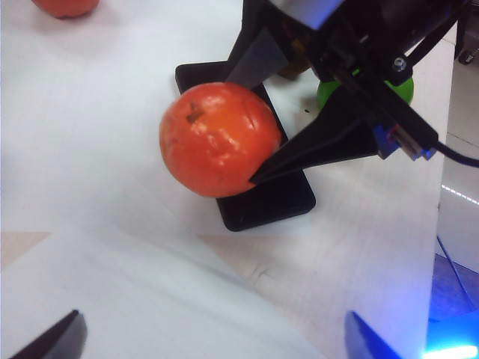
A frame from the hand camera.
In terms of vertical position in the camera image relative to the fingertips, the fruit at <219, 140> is further up.
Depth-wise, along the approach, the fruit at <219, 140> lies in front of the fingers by 11.4 cm.
